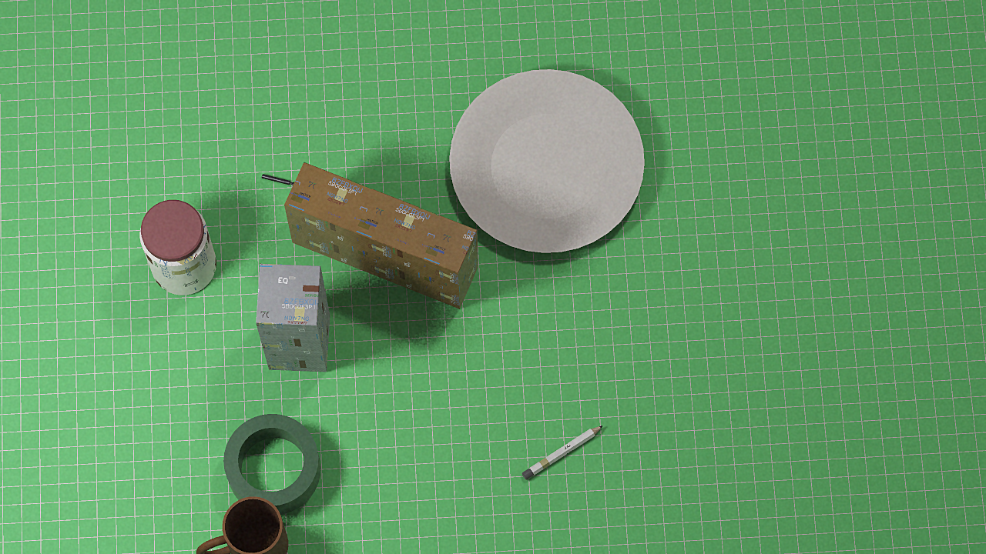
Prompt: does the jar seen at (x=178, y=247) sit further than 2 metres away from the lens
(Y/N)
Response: Y

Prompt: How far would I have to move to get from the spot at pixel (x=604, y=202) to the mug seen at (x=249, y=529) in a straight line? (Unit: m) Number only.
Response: 0.58

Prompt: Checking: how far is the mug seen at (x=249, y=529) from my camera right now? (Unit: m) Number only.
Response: 3.38

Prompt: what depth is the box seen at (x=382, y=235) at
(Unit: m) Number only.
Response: 3.35

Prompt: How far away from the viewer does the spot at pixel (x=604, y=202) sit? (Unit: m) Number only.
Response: 3.50

